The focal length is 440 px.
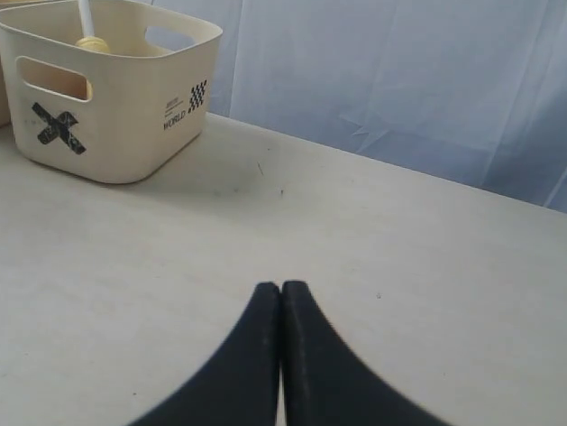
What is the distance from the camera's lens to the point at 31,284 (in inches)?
13.58

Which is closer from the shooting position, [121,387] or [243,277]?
[121,387]

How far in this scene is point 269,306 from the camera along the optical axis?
0.331ft

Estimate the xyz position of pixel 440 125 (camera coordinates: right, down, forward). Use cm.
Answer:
(25.7, -14.3, 72.7)

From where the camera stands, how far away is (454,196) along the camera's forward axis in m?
0.620

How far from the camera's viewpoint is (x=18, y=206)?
1.370 feet

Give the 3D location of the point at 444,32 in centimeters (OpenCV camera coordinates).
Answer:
(24.3, -27.1, 66.6)

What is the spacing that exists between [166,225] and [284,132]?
431mm

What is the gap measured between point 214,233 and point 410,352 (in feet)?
0.686

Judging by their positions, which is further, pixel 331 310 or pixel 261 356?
pixel 331 310

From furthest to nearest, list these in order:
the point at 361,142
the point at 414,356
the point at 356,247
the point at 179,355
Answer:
1. the point at 361,142
2. the point at 356,247
3. the point at 414,356
4. the point at 179,355

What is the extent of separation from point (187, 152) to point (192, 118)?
0.147ft

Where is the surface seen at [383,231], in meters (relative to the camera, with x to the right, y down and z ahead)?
(0.114, 0.021, 0.509)

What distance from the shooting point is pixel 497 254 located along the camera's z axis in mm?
513

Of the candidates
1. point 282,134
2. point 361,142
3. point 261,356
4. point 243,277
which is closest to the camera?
point 261,356

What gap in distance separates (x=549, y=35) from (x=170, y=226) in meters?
0.585

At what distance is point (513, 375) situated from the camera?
1.203 ft

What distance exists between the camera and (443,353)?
0.372 meters

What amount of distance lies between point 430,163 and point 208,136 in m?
0.382

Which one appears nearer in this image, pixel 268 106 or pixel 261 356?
pixel 261 356

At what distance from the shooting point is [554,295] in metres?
0.469

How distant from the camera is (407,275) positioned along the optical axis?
0.449m

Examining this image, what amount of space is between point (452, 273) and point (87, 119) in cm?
39.6
